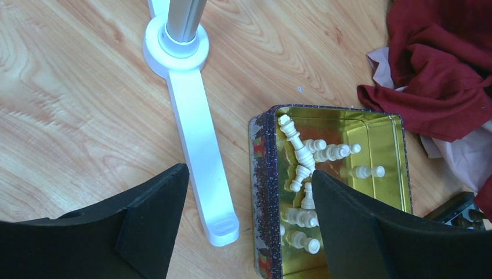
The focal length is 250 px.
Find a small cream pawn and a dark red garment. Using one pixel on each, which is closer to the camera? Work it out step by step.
Small cream pawn: at (299, 241), depth: about 25.6 cm
Dark red garment: at (440, 29), depth: about 32.0 cm
Depths: 25.6 < 32.0
Answer: small cream pawn
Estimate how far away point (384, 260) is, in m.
0.068
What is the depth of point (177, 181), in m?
0.130
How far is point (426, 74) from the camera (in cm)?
30.0
